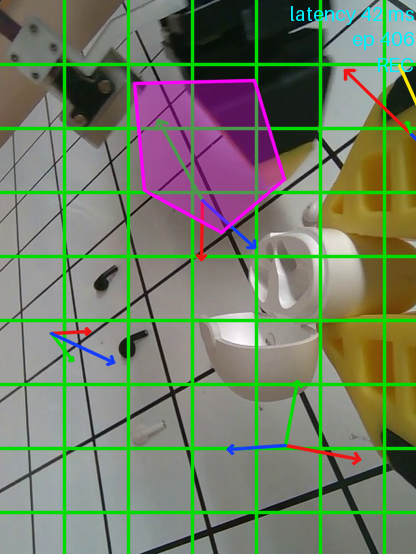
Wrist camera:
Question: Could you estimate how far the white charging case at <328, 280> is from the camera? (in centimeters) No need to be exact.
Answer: 7 cm

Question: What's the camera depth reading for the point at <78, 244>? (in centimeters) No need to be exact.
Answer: 45 cm

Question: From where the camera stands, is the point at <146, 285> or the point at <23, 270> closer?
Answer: the point at <146, 285>

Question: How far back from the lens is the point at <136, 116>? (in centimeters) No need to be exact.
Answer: 46 cm

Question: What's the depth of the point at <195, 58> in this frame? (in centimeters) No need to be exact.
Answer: 16 cm

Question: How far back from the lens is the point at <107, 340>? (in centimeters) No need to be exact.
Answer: 36 cm

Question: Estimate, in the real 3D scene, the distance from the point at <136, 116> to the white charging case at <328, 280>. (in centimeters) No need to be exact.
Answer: 44 cm

